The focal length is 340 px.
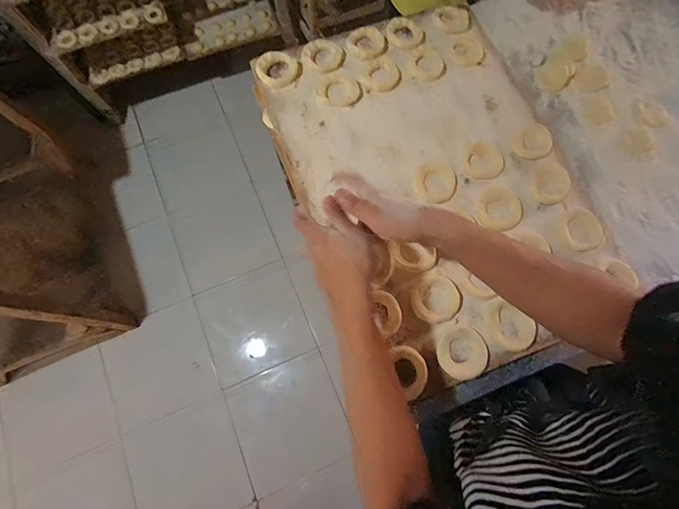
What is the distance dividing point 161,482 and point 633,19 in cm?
195.9

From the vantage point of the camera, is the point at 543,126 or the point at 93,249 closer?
the point at 543,126

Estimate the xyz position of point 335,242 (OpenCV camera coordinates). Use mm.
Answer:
(-4, -15, 403)

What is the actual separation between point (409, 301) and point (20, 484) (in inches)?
63.44

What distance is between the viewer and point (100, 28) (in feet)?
4.142

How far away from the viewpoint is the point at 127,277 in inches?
64.06

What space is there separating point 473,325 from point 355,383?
0.208 m

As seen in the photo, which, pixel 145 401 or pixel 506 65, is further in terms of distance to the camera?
pixel 145 401

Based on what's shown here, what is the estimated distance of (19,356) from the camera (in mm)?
1409

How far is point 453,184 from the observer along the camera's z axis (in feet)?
1.768

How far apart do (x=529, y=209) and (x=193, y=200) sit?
1668 mm

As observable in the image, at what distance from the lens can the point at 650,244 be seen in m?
0.534

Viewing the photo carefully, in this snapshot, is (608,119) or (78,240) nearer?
(608,119)

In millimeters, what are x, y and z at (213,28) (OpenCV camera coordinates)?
(-541, -971, 1481)

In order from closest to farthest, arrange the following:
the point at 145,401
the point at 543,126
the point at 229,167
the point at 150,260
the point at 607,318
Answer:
the point at 607,318, the point at 543,126, the point at 145,401, the point at 150,260, the point at 229,167

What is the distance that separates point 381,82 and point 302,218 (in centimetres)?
31.4

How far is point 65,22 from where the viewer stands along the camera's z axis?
1287 mm

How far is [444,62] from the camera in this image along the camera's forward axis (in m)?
0.600

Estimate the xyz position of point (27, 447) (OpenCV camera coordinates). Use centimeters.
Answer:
(-114.9, 71.1, 128.8)

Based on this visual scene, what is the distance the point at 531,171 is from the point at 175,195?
5.518 ft

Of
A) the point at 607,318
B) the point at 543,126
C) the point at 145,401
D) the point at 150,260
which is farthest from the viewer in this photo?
the point at 150,260

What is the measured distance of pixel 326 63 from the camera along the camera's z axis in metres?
0.595

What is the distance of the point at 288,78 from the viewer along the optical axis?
590 millimetres
